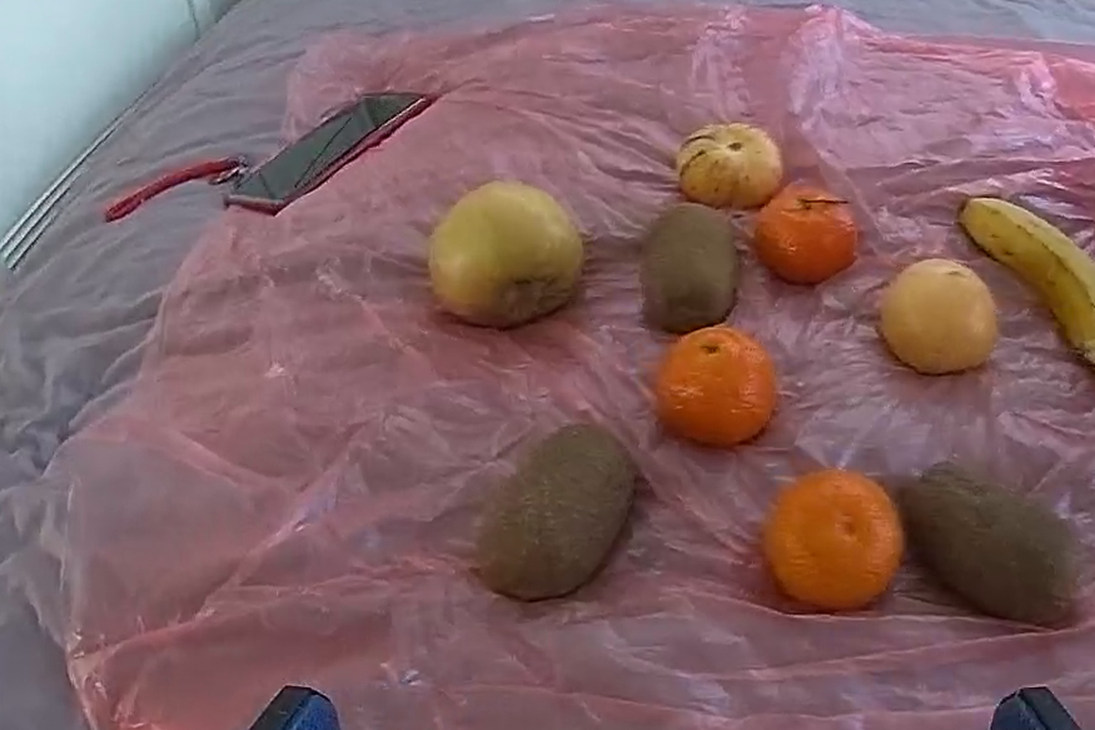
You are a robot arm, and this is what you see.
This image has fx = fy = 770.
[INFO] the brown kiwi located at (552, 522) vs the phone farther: the phone
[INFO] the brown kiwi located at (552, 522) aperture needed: 0.043 m
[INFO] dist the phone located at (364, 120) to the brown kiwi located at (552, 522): 0.413 m
